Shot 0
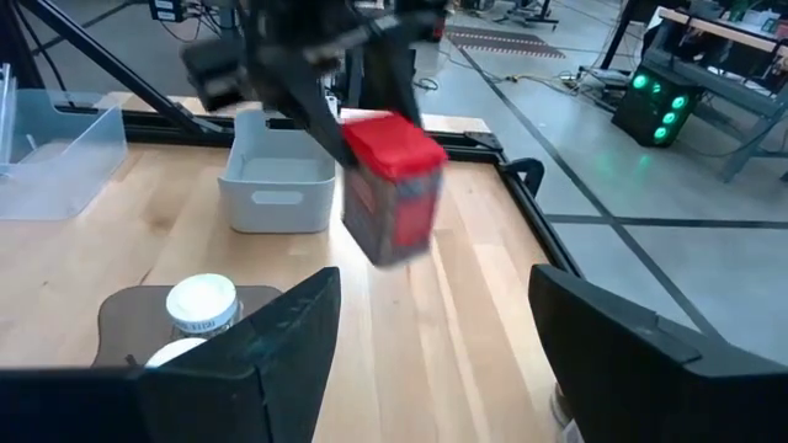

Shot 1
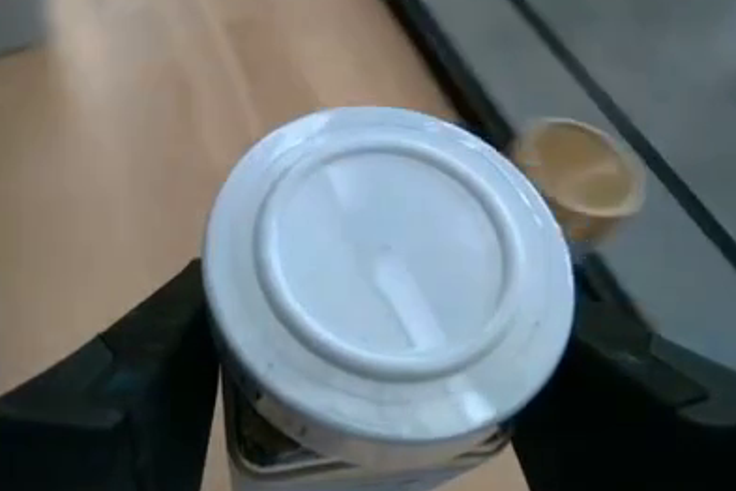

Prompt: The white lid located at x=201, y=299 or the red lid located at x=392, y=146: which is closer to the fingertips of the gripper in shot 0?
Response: The red lid.

